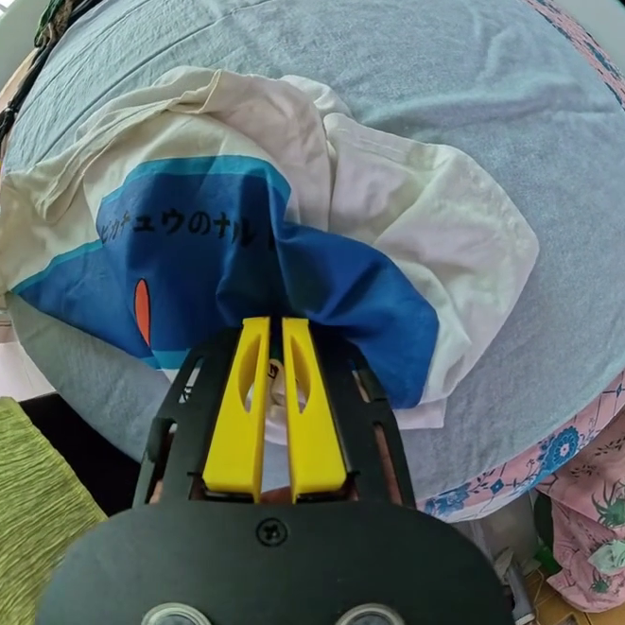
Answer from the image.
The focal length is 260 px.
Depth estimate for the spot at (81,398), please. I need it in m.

0.25

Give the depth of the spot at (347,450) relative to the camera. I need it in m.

0.07

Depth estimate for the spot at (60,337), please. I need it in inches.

10

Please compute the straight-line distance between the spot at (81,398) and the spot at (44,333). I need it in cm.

12

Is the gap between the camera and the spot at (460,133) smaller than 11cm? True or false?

false

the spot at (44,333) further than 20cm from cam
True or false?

true

